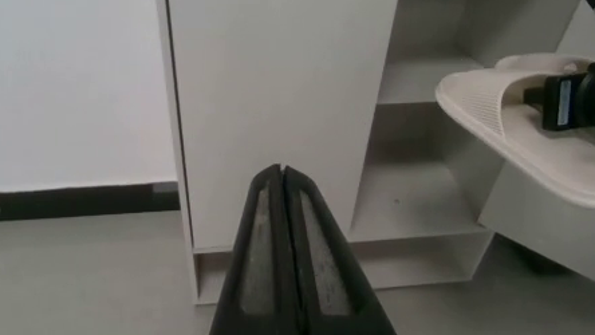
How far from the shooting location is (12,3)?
0.466 meters

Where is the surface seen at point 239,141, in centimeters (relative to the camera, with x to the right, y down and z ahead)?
(-5.4, -2.3, 39.7)

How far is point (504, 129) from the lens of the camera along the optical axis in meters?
0.289

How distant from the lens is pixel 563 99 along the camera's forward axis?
278 mm

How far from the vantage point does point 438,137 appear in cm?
63.5

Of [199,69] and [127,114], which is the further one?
[127,114]

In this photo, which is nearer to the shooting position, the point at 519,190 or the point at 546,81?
the point at 546,81

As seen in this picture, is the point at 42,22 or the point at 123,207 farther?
the point at 123,207

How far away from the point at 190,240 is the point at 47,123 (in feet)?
0.877

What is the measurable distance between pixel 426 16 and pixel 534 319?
1.333 ft

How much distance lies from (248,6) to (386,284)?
0.404 meters

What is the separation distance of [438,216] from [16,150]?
0.552 meters

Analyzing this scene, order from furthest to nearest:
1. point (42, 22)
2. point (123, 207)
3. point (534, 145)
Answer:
point (123, 207) > point (42, 22) > point (534, 145)

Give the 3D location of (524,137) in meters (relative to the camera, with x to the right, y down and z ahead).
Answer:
(0.135, -0.017, 0.285)

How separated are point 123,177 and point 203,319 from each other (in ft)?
0.774

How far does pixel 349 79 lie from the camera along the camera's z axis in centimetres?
38.9

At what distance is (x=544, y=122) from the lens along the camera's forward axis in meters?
0.286

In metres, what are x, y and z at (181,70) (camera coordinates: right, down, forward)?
(-0.093, -0.077, 0.347)

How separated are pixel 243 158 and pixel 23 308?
35.6cm

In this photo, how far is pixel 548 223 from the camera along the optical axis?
19.48 inches

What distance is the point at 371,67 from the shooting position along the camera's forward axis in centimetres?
38.9

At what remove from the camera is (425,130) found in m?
0.657

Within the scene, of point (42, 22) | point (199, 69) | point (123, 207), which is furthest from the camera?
point (123, 207)
